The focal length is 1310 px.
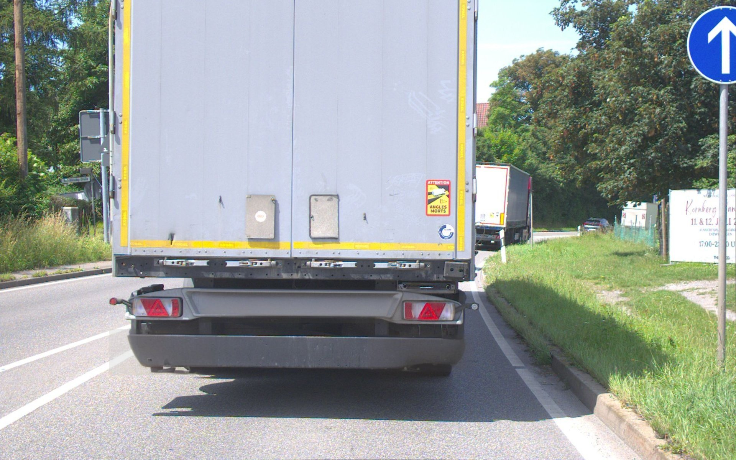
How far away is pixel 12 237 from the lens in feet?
90.2

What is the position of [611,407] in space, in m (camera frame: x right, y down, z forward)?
(1.77, 1.31, 9.47)

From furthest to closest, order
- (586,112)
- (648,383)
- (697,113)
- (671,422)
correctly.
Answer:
(586,112) > (697,113) > (648,383) > (671,422)

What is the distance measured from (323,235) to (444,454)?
73.9 inches

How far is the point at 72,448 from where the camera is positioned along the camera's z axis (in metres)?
8.37

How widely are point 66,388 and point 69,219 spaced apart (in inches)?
842

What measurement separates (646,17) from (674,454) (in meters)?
30.4

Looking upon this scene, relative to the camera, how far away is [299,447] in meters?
8.49

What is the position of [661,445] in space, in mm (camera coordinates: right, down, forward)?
(1768, 1310, 7863)

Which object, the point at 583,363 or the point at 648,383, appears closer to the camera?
the point at 648,383

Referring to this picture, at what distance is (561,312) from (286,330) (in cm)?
767

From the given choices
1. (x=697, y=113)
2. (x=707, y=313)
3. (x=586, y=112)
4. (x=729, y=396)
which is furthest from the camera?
(x=586, y=112)

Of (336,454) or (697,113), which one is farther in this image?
(697,113)

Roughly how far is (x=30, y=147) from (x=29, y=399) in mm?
23875

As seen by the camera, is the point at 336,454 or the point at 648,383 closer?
the point at 336,454

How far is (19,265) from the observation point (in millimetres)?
27440

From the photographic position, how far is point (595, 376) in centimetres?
1090

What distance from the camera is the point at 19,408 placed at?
982 cm

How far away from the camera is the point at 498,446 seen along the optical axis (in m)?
8.62

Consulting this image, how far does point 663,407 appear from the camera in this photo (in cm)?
824

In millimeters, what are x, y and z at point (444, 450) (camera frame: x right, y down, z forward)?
(513, 1452, 8537)

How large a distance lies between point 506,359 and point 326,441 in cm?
533

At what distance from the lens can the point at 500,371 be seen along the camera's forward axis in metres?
12.5
